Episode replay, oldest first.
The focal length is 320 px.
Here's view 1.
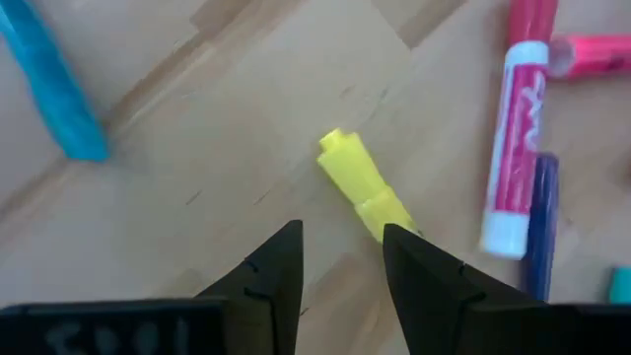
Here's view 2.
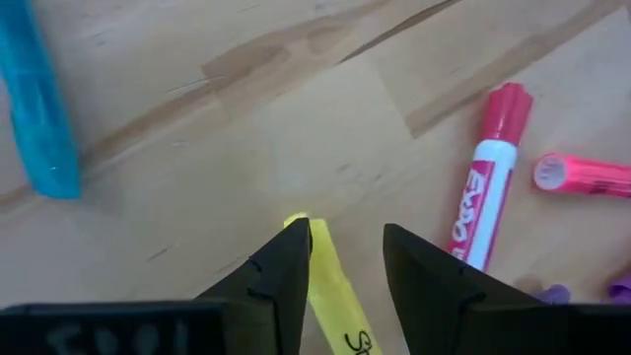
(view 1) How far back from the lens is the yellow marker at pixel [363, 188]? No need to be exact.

roughly 12 cm

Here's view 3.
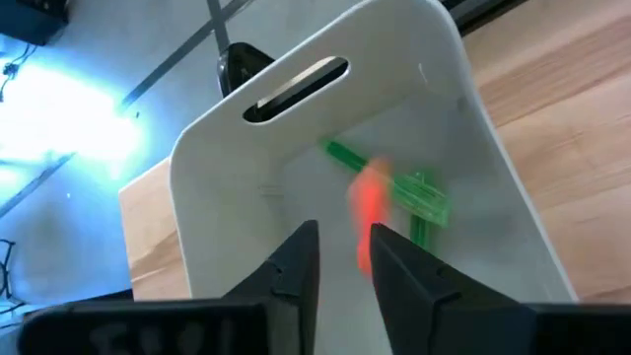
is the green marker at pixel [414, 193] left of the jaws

no

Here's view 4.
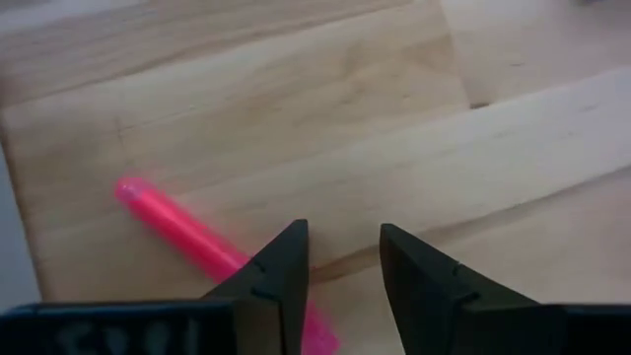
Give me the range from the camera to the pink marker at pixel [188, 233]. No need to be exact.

roughly 10 cm

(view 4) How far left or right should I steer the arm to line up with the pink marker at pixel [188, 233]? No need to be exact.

5 cm left

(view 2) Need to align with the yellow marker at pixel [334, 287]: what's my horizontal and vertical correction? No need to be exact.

0 cm left; 2 cm down

